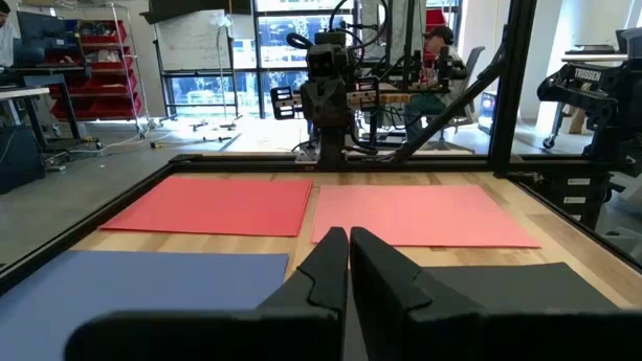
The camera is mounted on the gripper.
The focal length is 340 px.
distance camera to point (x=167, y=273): 16.3 inches.
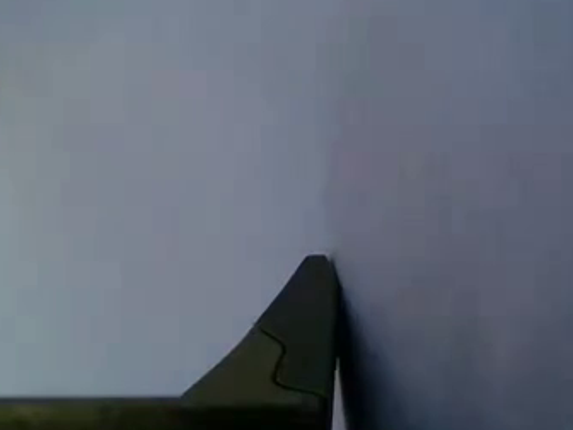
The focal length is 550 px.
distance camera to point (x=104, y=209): 10.0 inches.
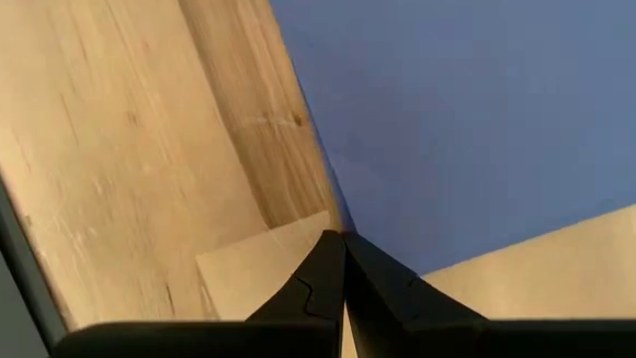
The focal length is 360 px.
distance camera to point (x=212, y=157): 4.1 inches.
